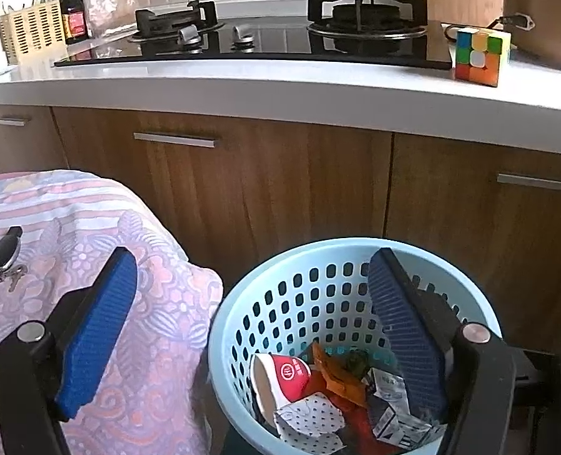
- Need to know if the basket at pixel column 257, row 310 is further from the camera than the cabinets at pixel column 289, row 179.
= No
